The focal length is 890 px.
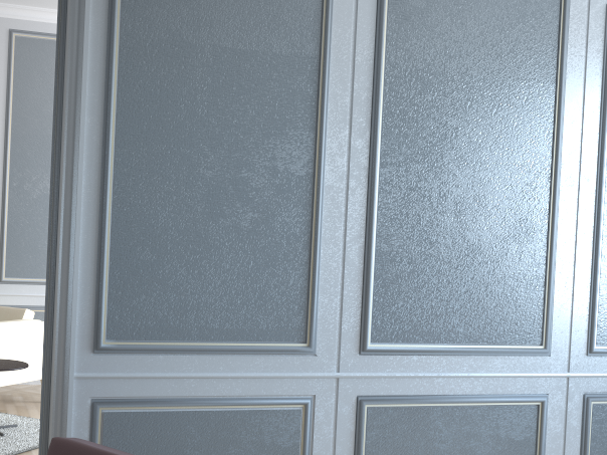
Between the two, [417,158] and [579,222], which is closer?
[417,158]

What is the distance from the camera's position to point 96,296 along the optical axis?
299 centimetres

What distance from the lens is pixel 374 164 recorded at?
133 inches

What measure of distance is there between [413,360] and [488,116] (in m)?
1.00

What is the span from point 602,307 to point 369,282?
1078mm

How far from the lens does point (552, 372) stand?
145 inches

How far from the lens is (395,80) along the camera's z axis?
3.42 metres

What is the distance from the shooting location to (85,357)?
9.79 feet

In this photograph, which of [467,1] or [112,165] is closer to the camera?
[112,165]

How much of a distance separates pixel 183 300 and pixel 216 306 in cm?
12

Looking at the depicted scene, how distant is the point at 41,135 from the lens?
253 inches

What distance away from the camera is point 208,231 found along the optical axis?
3146 millimetres

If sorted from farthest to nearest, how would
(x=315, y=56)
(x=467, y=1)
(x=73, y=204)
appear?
(x=467, y=1)
(x=315, y=56)
(x=73, y=204)

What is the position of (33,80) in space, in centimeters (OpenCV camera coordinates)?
(-197, -107, 641)

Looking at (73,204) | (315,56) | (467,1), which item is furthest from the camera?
(467,1)

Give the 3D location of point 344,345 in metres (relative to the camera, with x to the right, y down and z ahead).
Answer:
(0.15, 0.44, 3.34)

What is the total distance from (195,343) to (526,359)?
138 cm

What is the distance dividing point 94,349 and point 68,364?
4.0 inches

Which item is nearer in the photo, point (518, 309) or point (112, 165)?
point (112, 165)

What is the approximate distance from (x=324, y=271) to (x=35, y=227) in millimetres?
3718

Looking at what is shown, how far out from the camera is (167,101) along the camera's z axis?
3087mm

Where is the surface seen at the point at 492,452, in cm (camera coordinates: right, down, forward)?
(75, 90, 359)

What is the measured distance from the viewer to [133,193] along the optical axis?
304cm
